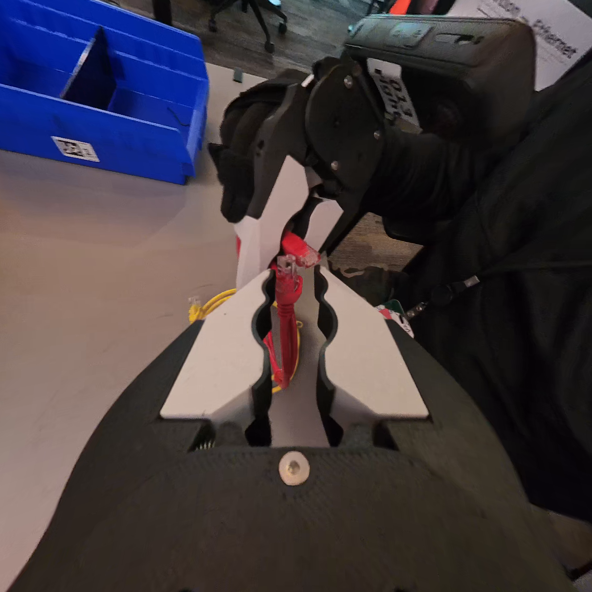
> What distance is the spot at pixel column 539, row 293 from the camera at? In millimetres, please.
That's 262 mm.
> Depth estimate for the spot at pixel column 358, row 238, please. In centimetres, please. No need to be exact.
The depth is 144 cm.
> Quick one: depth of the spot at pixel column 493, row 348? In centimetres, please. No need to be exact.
Estimated at 29 cm.
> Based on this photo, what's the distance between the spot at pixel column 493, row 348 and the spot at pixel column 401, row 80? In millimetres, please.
It comes to 294 mm.
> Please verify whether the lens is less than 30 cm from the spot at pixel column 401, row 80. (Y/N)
Y.
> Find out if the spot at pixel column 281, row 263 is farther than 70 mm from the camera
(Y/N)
Y.
